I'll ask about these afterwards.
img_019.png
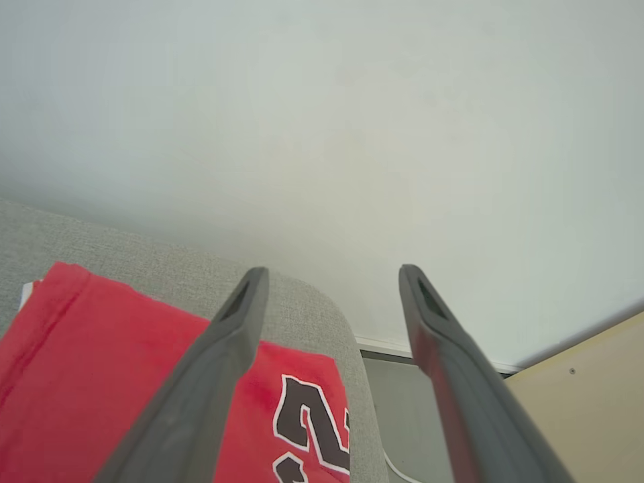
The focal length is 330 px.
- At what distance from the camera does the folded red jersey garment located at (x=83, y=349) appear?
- 15.8 cm.
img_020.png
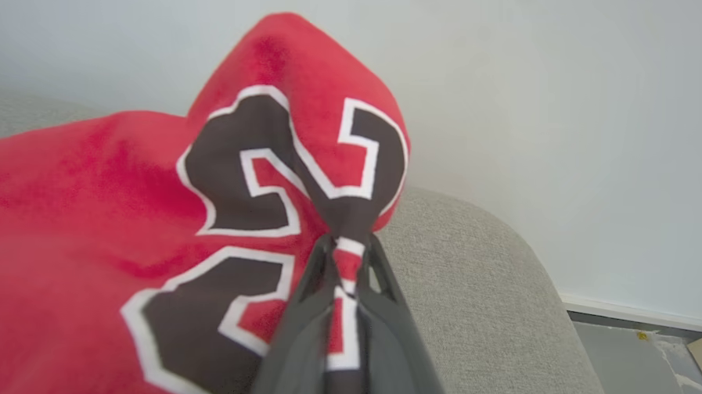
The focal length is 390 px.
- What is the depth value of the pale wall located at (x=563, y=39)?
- 33.9 cm.
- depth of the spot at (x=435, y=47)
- 34.2 cm.
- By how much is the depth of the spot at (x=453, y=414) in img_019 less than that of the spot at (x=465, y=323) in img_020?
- 14.9 cm.
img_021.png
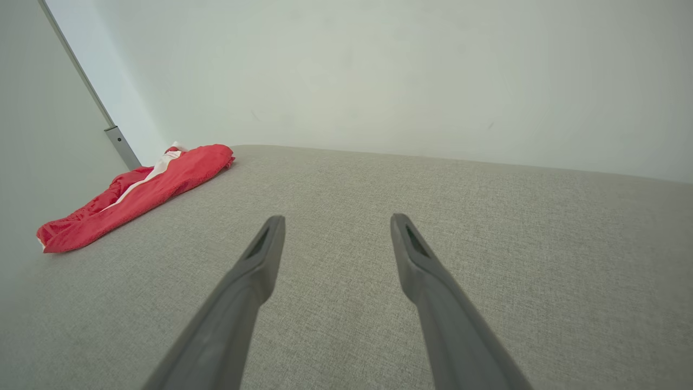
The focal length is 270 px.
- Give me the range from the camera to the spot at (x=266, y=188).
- 36.3 cm.
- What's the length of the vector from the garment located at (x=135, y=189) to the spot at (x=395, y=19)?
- 51.7 cm.
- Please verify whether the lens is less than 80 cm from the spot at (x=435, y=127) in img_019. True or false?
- True.
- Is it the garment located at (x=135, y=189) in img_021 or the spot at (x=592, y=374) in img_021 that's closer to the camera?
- The spot at (x=592, y=374) in img_021.
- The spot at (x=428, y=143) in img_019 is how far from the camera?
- 35.3 cm.
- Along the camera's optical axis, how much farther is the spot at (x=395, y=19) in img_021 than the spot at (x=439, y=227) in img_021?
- 20.3 cm.
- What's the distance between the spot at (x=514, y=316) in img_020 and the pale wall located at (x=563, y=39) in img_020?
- 25.2 cm.
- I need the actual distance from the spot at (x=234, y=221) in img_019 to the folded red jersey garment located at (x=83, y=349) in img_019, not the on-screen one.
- 25.2 cm.
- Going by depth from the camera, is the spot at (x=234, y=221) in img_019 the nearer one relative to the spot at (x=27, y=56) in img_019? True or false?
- False.
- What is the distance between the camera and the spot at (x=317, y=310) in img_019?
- 32.7 cm.
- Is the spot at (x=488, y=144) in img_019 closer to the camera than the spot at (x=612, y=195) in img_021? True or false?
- False.
